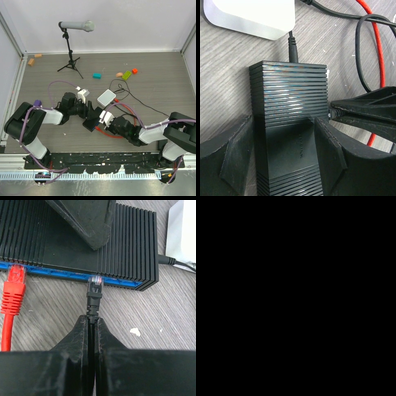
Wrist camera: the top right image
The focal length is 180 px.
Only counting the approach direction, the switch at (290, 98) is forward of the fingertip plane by 0.009 m.
